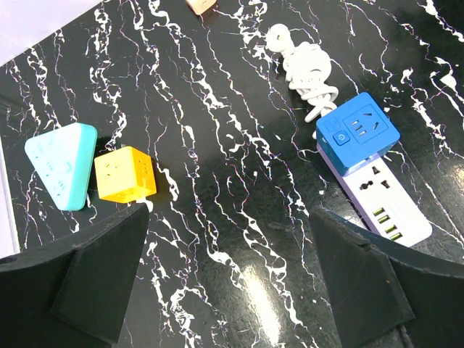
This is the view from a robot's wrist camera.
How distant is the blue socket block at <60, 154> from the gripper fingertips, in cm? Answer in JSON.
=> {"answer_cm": 39.4}
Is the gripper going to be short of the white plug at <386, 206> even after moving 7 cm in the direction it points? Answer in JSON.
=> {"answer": true}
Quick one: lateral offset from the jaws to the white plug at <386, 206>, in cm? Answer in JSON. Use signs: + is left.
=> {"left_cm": -17.1}
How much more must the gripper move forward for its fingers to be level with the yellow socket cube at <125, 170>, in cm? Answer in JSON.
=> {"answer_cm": 16.7}
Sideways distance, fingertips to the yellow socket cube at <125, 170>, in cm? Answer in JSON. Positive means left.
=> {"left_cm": 14.3}
